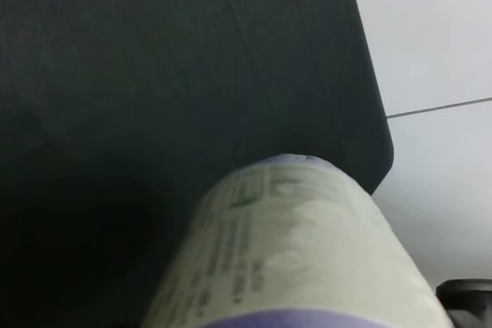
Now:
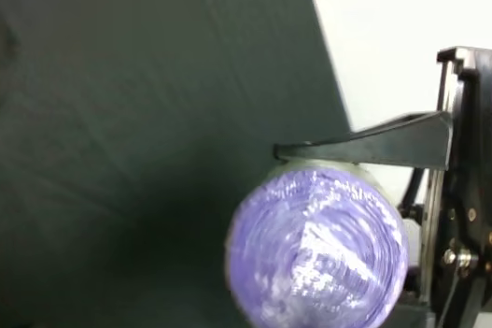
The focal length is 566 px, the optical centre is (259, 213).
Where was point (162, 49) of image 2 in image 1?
[141, 10]
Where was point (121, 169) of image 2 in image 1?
[86, 173]
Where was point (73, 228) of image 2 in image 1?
[17, 259]
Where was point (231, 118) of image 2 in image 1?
[234, 95]
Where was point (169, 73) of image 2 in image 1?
[151, 41]
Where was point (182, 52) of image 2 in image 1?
[168, 13]
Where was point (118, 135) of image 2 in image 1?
[80, 129]
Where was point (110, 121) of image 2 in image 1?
[69, 109]
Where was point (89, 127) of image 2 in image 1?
[38, 120]
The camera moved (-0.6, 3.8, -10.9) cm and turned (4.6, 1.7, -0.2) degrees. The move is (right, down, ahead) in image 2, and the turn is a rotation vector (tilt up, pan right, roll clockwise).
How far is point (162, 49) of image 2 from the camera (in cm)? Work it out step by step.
Match in image 1: (141, 10)
Lens distortion: small
Corrected for the turn = (141, 10) rotated by (-4.6, -1.7, 0.2) degrees = (127, 58)
Disparity in x = 127 - 162 = -35 px
Pixels from centre = 127 - 259 = -132 px
Depth = (focal length × move right - pixels from centre × move ahead) / disparity = (566 × (-0.6) - (-132) × (-10.9)) / (-35) = (-339.6 - 1438.8) / (-35) = -1778.4 / (-35) = 50.8 cm
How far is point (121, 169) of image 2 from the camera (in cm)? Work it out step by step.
Match in image 1: (86, 173)
Lens distortion: small
Corrected for the turn = (86, 173) rotated by (-4.6, -1.7, 0.2) degrees = (68, 218)
Disparity in x = 68 - 121 = -53 px
Pixels from centre = 68 - 259 = -191 px
Depth = (focal length × move right - pixels from centre × move ahead) / disparity = (566 × (-0.6) - (-191) × (-10.9)) / (-53) = (-339.6 - 2081.9) / (-53) = -2421.5 / (-53) = 45.7 cm
